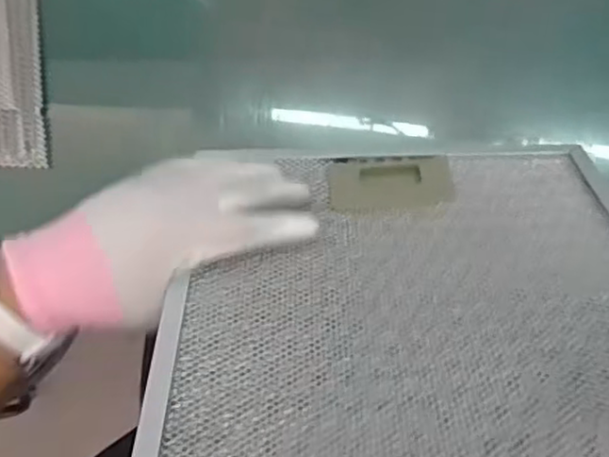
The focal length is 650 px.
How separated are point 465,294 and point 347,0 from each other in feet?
2.499

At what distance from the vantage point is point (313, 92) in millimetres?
1138

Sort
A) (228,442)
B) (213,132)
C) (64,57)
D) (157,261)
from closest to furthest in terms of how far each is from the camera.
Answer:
(228,442)
(157,261)
(64,57)
(213,132)

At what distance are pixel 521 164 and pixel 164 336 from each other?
0.272m

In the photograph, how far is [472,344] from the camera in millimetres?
326

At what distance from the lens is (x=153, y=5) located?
1054 millimetres

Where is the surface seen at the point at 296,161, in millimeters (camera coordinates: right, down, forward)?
(-4, -45, 478)

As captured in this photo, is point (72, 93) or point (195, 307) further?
point (72, 93)

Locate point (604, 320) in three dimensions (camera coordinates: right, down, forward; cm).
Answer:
(15.5, 4.7, 31.7)

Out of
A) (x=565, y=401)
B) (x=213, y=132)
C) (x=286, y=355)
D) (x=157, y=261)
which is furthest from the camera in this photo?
(x=213, y=132)

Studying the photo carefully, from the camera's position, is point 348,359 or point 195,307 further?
point 195,307

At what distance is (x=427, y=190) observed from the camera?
452mm

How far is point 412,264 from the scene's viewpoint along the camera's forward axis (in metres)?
0.388

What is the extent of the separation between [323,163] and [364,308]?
0.474 ft

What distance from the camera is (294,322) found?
1.204ft

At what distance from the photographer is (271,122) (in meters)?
1.163

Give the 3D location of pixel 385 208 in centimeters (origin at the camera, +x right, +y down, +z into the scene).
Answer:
(5.6, -1.3, 44.6)

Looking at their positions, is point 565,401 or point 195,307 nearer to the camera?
point 565,401

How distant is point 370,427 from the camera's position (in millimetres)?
297

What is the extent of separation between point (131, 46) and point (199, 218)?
717 mm

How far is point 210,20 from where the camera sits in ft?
3.623

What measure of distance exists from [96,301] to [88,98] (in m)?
0.689

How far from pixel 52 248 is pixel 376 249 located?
0.603 feet
